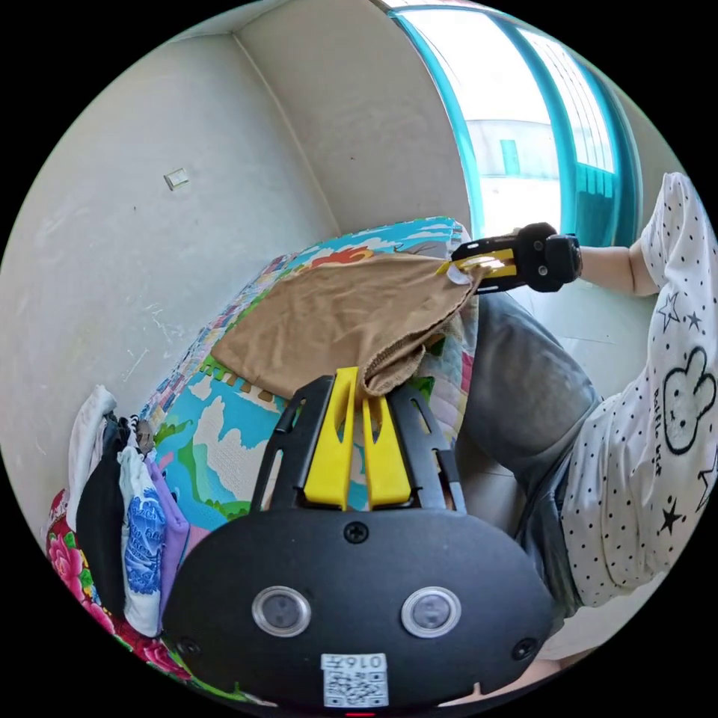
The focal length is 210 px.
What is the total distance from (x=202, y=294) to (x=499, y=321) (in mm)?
1335

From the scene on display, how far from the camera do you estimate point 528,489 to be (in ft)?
1.197

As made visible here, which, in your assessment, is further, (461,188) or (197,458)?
(461,188)

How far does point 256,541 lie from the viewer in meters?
0.040

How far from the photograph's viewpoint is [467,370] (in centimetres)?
38.8

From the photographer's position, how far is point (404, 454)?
0.240 feet

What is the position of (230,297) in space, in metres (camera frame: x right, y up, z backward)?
(-0.790, 0.410, -1.093)

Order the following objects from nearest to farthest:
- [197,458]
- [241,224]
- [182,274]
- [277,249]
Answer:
[197,458], [182,274], [241,224], [277,249]

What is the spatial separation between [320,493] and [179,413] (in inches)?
30.68

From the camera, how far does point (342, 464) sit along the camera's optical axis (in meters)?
0.070

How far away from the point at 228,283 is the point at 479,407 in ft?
4.516

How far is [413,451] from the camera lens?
73mm

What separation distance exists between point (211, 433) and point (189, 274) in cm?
95.3

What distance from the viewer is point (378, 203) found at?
154.6 centimetres

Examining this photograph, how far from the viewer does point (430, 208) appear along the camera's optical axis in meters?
1.431

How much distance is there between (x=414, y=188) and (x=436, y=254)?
1.433m

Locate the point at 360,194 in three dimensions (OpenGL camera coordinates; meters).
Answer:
(-0.002, 1.526, -1.512)

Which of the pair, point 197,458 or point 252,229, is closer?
point 197,458

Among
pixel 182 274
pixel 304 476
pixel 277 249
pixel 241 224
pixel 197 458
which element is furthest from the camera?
pixel 277 249

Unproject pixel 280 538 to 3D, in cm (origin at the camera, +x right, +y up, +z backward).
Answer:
(-2.2, -4.6, -4.2)

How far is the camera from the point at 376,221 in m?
1.711

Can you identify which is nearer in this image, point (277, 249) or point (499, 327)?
point (499, 327)

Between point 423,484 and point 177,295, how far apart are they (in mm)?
1290
